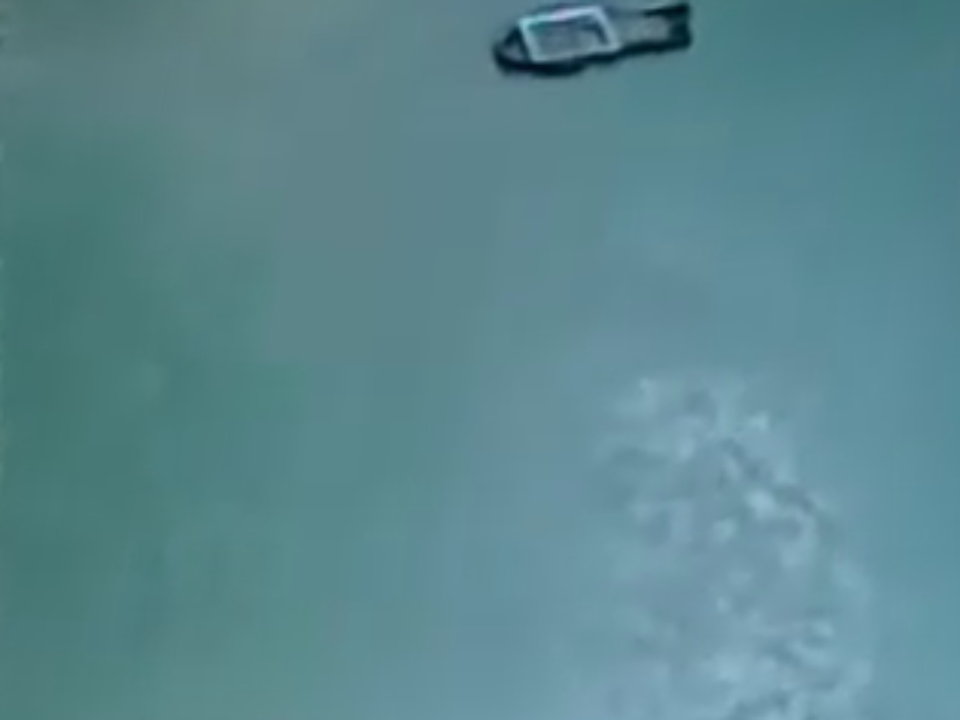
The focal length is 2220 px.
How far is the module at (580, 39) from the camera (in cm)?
44.9
